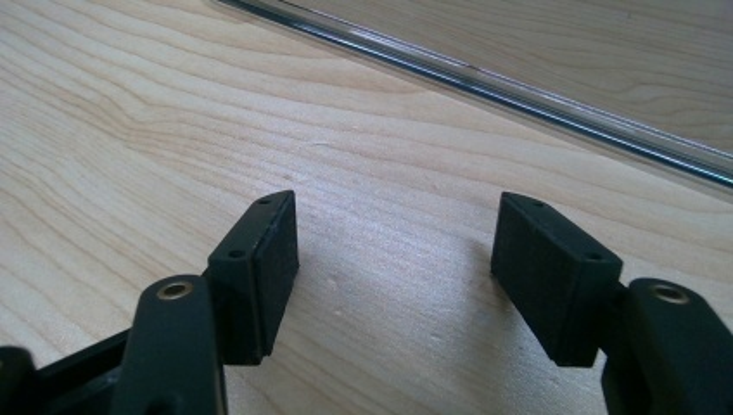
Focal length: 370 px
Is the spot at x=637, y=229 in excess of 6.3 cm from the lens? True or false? true
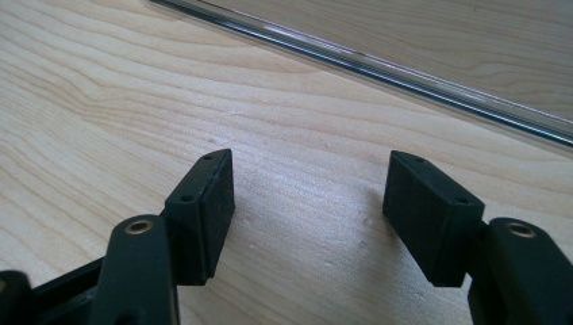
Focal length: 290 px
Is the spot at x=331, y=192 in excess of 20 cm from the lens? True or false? false
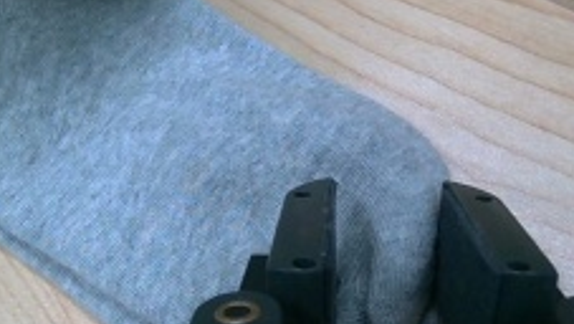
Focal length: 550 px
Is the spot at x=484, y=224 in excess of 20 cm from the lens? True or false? false
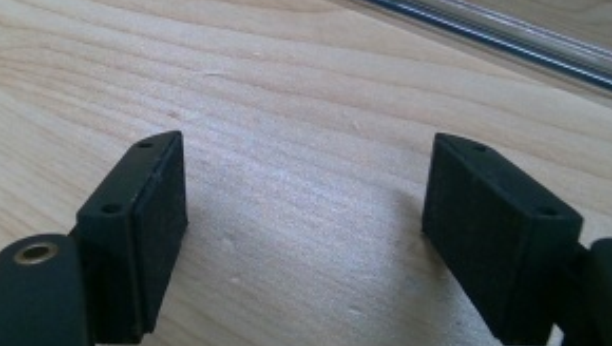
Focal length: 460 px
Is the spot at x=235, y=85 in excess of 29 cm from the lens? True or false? false
